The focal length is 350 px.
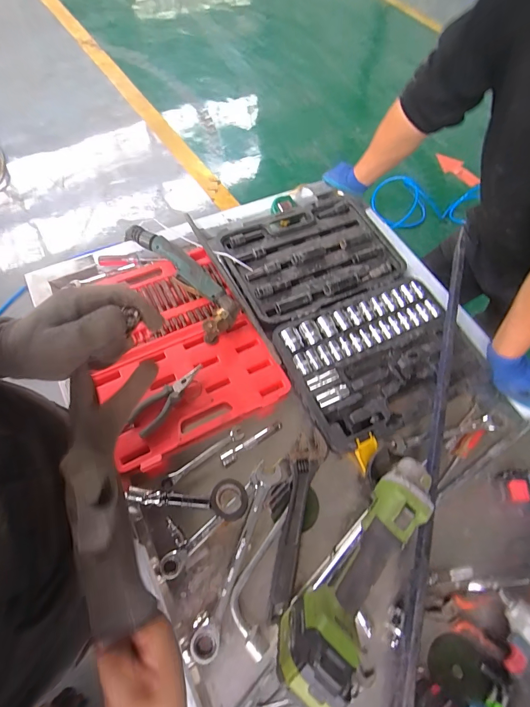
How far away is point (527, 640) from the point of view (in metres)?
0.451

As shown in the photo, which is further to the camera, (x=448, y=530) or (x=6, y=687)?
(x=448, y=530)

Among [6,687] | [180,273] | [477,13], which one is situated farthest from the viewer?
[180,273]

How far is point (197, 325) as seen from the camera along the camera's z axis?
0.676 meters

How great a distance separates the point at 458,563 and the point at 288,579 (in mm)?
258

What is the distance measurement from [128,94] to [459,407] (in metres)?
2.623

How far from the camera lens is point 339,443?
59.5 cm

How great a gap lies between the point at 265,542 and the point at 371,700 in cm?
22.9

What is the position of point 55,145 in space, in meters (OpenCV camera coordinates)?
(-1.356, -1.344, 2.267)

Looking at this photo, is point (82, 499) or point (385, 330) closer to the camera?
point (82, 499)

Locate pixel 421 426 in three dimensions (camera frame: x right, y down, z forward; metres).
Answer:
(0.278, 0.130, 0.625)

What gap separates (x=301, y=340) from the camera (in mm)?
659

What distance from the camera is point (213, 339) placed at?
26.55 inches

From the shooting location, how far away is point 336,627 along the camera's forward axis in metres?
0.413

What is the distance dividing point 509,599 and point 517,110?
675 millimetres

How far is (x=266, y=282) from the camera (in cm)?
71.9

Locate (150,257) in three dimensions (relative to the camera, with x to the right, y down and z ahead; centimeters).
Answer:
(-24.6, -20.6, 75.5)

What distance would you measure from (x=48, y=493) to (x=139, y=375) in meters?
0.135

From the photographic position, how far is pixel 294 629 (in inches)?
16.70

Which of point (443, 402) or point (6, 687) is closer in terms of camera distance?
point (6, 687)

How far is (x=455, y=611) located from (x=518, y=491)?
20.1 centimetres

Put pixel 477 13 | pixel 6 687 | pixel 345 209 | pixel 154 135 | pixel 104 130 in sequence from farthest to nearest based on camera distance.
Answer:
pixel 104 130, pixel 154 135, pixel 345 209, pixel 477 13, pixel 6 687

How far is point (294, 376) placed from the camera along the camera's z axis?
64.5cm
